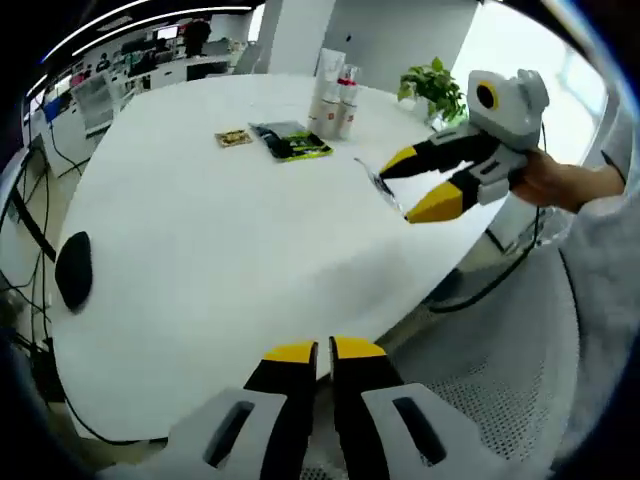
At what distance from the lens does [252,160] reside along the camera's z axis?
30.3cm

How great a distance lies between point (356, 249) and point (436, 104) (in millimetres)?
999

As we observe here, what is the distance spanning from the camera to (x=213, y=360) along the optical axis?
135 millimetres

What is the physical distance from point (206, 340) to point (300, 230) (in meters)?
0.15

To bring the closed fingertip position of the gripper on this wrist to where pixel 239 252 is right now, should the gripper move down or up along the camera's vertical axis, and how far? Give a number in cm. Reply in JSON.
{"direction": "up", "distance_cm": 3.8}

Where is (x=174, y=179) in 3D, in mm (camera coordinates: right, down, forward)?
(-213, -87, 239)

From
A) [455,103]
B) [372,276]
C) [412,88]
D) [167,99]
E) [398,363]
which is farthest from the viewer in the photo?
[412,88]

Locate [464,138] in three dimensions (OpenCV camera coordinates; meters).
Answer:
(0.142, -0.103, 0.161)

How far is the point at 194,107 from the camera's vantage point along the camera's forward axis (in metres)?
0.41

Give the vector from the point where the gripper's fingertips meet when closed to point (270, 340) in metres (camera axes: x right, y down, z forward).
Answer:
(-0.042, 0.034, 0.036)

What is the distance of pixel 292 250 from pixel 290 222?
0.129ft

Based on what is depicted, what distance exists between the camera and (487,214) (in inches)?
17.30

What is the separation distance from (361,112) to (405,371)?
2.394ft

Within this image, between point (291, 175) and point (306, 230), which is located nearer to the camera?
point (306, 230)

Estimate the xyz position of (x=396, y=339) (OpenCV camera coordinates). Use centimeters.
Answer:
(7.6, 10.4, 19.6)

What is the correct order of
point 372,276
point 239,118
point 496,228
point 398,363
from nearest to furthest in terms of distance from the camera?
1. point 398,363
2. point 372,276
3. point 239,118
4. point 496,228

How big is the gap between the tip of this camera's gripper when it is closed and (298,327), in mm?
60

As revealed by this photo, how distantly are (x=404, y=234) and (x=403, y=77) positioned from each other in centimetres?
108.0

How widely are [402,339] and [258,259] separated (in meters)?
0.17

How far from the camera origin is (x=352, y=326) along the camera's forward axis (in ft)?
0.62

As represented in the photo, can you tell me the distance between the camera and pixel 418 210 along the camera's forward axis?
151mm

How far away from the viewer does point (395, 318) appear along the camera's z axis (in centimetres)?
20.3

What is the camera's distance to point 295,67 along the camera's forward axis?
2130 mm

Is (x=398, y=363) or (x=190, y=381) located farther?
(x=398, y=363)

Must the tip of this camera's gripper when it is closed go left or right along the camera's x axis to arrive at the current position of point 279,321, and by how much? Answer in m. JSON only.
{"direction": "left", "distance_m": 0.036}

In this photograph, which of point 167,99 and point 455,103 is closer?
point 167,99

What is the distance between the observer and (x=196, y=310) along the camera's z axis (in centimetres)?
15.5
